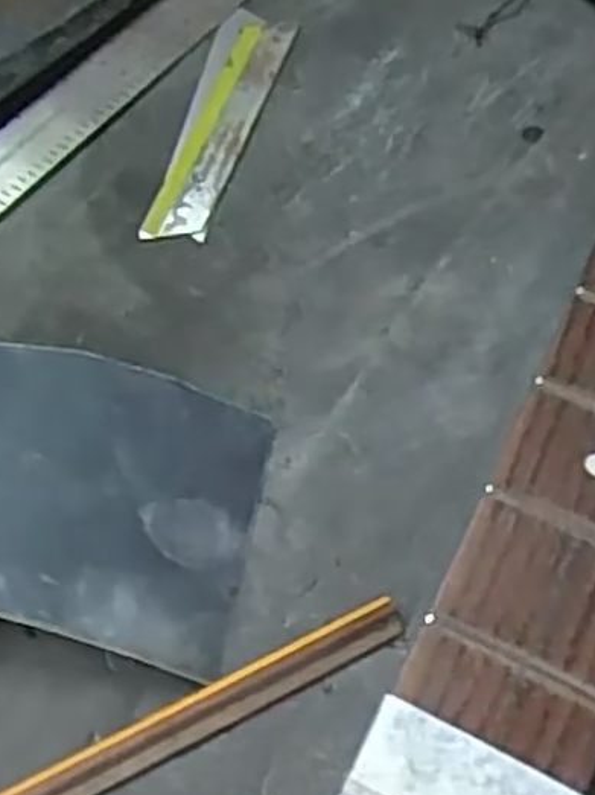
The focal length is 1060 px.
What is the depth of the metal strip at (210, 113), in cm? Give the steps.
Edge pixels: (264, 19), (168, 239)
True size ≈ 7.5 cm
Size in pixels = √((264 − 168)² + (239 − 19)²) = 240 px
Distance from the camera = focal length × true size / size in pixels = 1060 × 7.5 / 240 = 33.1 cm
